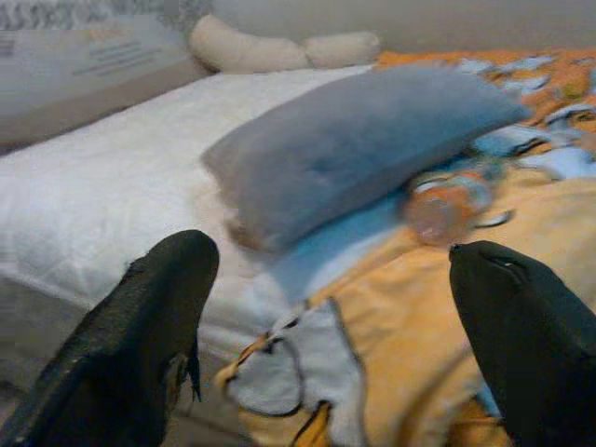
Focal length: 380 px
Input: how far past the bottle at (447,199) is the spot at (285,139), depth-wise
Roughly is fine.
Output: 0.06 meters
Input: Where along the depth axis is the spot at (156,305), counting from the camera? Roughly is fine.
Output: 0.07 meters
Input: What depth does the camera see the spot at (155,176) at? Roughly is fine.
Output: 0.74 meters
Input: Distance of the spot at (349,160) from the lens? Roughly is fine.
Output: 0.44 meters
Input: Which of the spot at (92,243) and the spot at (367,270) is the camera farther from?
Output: the spot at (92,243)
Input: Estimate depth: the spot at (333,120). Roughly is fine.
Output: 0.44 meters
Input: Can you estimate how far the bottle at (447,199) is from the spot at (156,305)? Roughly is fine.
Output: 0.35 meters
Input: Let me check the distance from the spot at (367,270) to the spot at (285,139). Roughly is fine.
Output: 0.17 meters
